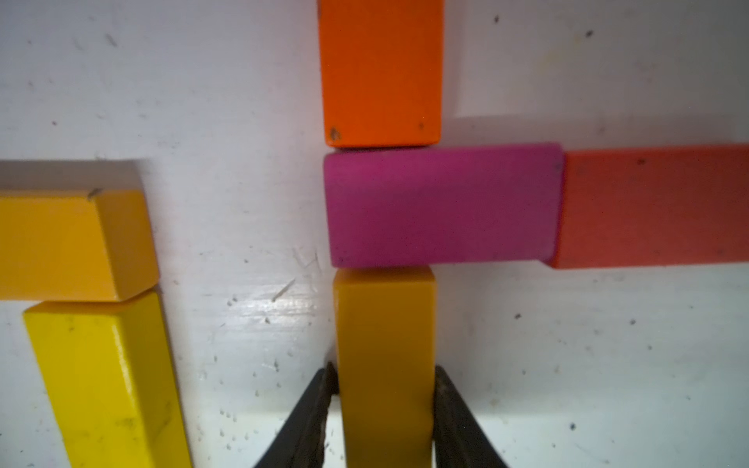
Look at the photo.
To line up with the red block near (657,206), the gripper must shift right.
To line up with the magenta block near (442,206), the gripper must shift right.
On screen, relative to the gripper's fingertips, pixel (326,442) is lower.
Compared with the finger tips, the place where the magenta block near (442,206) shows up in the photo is higher.
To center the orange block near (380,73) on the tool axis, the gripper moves 1 mm right and 91 mm up.
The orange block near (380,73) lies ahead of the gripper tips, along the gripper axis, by 8 mm.
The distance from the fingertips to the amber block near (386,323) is 34 mm.
